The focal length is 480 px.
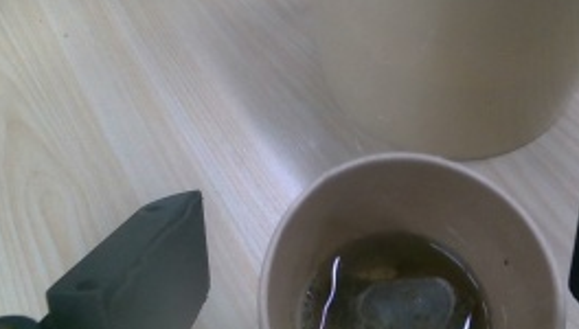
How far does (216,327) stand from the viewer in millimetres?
192

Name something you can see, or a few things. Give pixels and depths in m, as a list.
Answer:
- cup (411, 295): 0.146 m

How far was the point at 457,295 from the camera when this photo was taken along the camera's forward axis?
14.7 centimetres

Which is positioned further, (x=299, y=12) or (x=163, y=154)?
(x=299, y=12)

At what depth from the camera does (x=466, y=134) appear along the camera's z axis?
201 millimetres

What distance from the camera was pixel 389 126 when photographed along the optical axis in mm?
217

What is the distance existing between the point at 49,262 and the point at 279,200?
0.334 feet

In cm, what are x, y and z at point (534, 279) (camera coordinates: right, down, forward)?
(5.8, 2.7, 10.5)

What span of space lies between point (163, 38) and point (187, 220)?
0.215 metres

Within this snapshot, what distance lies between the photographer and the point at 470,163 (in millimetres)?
218

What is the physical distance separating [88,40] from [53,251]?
0.128m

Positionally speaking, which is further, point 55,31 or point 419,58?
point 55,31

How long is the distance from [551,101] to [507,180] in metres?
0.040

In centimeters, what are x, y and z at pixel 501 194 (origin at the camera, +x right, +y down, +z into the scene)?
(5.6, 0.8, 12.0)

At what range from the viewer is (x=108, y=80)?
10.61 inches

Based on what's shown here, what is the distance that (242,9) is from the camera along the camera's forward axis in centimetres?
28.8

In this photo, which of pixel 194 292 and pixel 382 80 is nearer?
pixel 194 292

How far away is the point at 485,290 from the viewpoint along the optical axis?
141 mm
